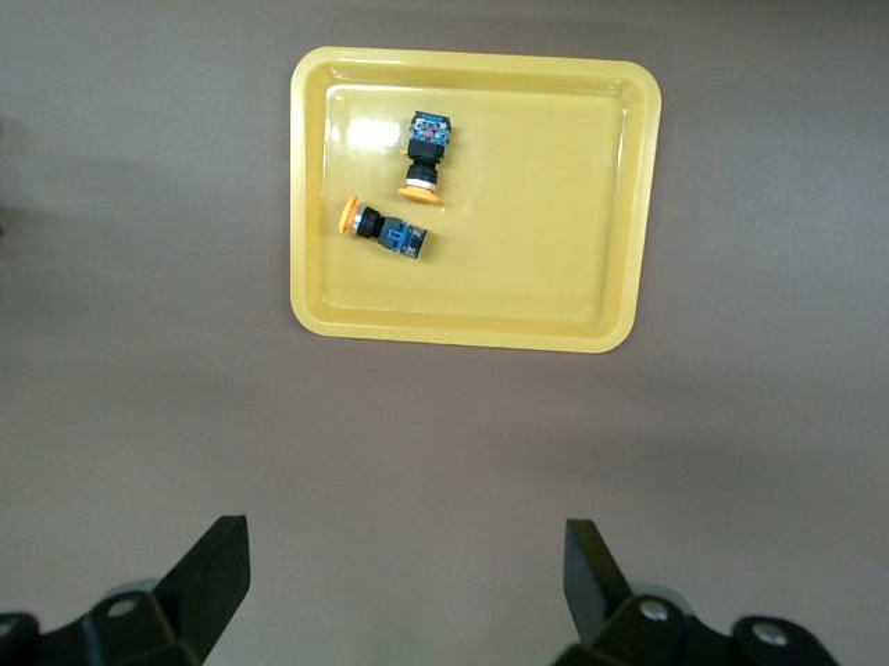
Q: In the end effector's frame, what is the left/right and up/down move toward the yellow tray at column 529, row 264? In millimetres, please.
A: right by 95 millimetres, then up by 87 millimetres
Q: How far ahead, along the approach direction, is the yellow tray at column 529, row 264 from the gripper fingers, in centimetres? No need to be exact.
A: approx. 38 centimetres
